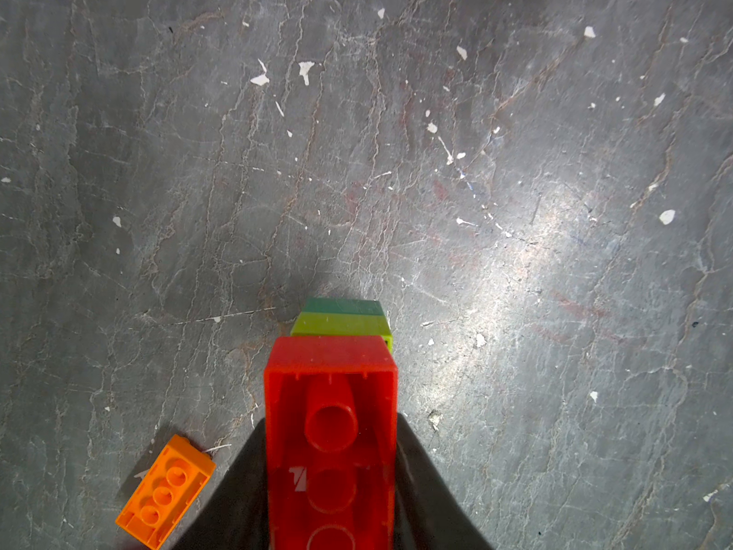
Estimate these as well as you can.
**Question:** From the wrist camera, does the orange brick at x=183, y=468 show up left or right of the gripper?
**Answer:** left

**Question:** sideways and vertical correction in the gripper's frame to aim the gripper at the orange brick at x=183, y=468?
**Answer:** 3.5 inches to the left, then 3.8 inches down

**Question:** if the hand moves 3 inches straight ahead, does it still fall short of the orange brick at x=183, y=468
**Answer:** no

